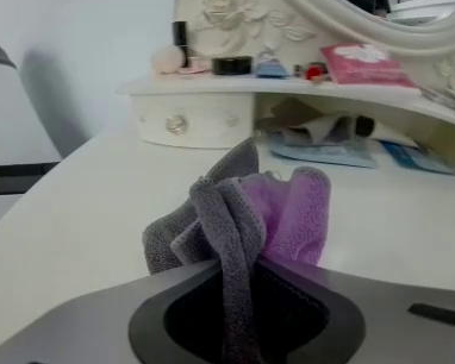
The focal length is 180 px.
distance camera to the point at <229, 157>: 0.146 metres
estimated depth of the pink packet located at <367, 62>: 0.142 metres
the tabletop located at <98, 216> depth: 0.163 metres
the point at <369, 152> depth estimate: 0.211 metres
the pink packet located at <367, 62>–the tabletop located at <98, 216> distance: 0.332 metres
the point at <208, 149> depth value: 0.238 metres
